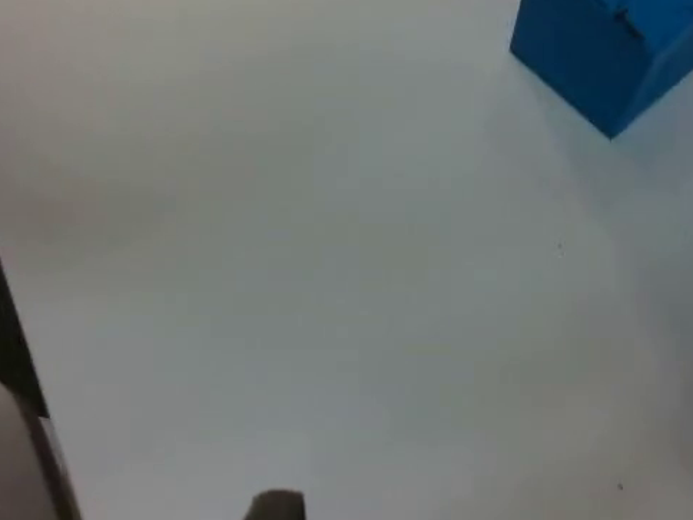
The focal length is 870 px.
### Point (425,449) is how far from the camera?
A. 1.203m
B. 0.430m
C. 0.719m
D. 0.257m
D

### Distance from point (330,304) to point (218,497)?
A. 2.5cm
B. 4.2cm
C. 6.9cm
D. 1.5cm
C

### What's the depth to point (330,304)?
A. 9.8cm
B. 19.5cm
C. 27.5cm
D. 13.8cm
C

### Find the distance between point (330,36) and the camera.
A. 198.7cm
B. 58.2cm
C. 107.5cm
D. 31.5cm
D

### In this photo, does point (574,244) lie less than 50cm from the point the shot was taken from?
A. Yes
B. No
A

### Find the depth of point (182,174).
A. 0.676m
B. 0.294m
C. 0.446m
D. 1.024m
B

